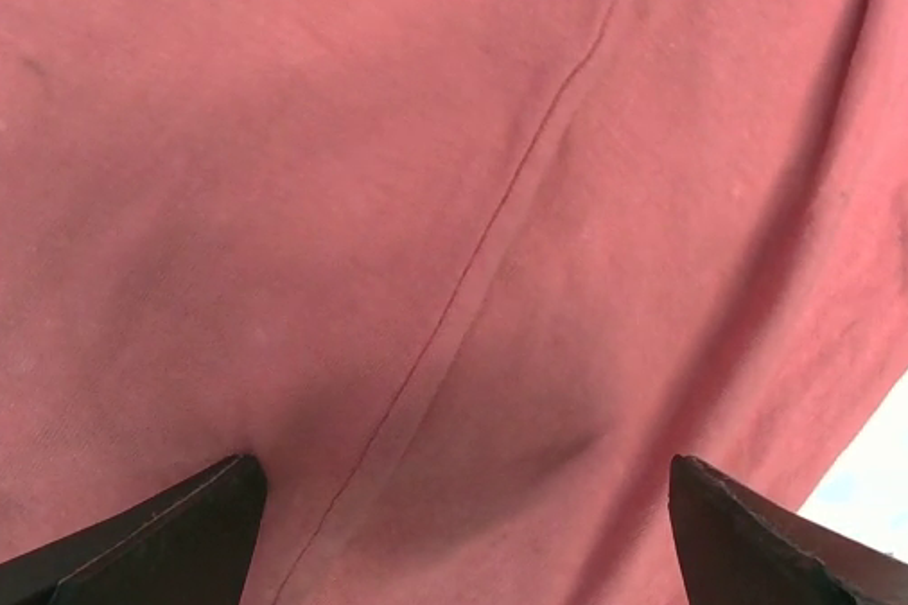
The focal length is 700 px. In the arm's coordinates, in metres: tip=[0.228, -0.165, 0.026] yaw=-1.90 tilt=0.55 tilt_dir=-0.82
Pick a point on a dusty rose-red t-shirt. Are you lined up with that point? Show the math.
Dusty rose-red t-shirt: at (463, 219)
Where the gripper would land: (449, 441)
Error right in the image ~ 0.005 m
Error up in the image ~ 0.050 m
Image right, in the arm's axes = (cos(yaw), sin(yaw)) = (cos(-1.90), sin(-1.90)) = (-0.323, -0.946)
Image up, in the arm's axes = (-sin(yaw), cos(yaw)) = (0.946, -0.323)
Move = error right * image right + error up * image up = 0.005 * (-0.323, -0.946) + 0.050 * (0.946, -0.323) = (0.046, -0.021) m
Target = tip + move = (0.228, -0.165) + (0.046, -0.021) = (0.274, -0.186) m
Distance to move = sqrt(0.046**2 + (-0.021)**2) = 0.051 m
Lined up (within 0.02 m)? 0.051 >= 0.02, so no
